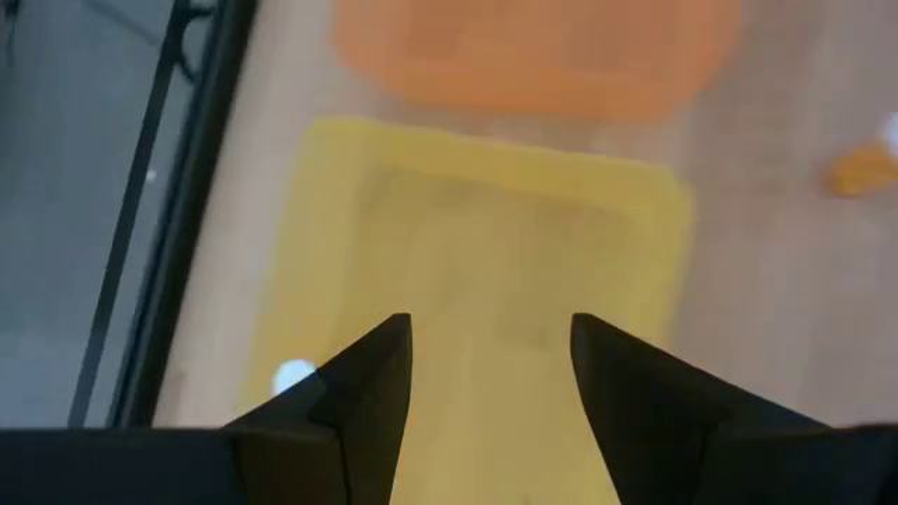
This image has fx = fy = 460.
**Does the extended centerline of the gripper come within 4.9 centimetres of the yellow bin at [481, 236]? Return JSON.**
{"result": true}

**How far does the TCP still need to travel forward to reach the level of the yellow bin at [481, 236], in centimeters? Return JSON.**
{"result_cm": 15.7}

